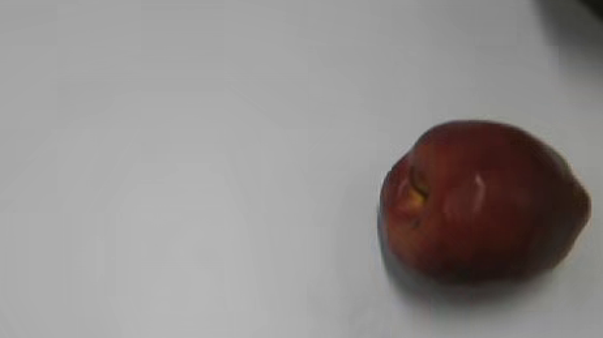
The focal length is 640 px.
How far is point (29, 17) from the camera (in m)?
0.367
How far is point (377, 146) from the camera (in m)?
0.329
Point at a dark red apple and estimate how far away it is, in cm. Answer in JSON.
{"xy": [483, 201], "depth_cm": 25.7}
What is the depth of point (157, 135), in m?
0.338
